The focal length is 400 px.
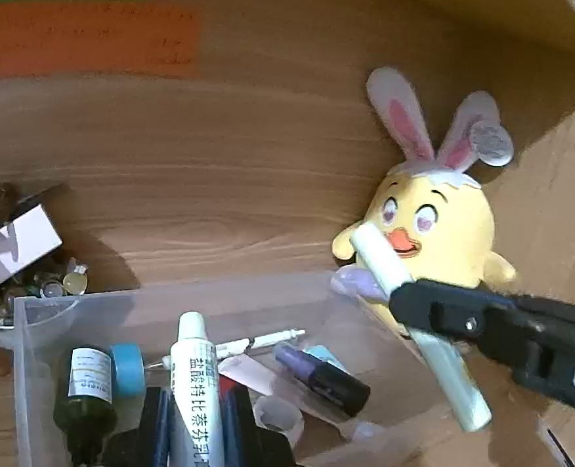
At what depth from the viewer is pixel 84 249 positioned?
1.103 ft

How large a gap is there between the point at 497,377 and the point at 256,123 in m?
0.37

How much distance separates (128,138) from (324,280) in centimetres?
20.8

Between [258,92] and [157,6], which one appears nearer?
[157,6]

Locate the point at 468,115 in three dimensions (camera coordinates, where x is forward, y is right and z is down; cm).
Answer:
(41.1, 20.9, -13.7)

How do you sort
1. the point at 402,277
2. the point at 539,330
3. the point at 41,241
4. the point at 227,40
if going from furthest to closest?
the point at 227,40 → the point at 41,241 → the point at 402,277 → the point at 539,330

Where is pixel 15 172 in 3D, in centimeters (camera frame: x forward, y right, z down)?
(27.6, -21.8, -5.9)

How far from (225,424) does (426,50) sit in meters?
0.47

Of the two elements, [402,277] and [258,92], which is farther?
[258,92]

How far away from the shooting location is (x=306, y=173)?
16.74 inches

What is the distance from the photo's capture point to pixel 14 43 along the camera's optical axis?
0.23 meters

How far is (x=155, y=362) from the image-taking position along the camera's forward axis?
0.948 feet

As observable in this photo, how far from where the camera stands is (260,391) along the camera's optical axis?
0.29 meters

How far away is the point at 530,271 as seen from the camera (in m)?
0.39

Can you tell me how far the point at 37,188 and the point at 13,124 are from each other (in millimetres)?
61

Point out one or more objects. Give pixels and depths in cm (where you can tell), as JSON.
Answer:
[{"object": "purple marker", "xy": [321, 380], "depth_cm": 29.1}, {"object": "wooden desk", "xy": [232, 203], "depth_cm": 39.7}, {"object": "clear plastic bin", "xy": [25, 399]}, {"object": "pale green stick", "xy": [454, 382], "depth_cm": 14.8}, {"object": "dark green bottle", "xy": [86, 399], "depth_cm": 19.9}, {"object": "blue tape roll", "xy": [127, 370], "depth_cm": 23.9}]

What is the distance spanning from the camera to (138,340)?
0.27m

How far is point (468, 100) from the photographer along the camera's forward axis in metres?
0.41
